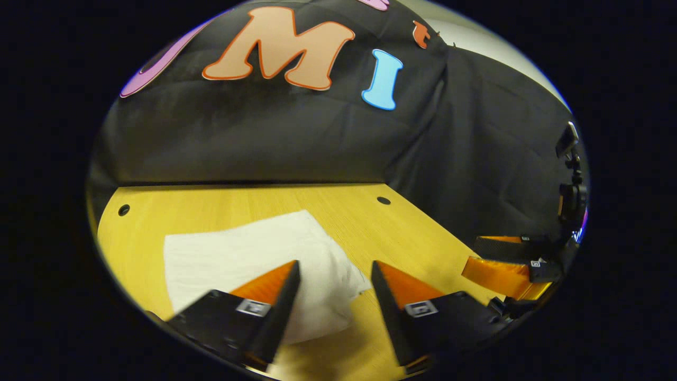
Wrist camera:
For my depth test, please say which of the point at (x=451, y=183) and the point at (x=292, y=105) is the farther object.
the point at (x=451, y=183)
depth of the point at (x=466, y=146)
approx. 36.7 cm
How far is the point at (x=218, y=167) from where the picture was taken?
approx. 32.5 cm
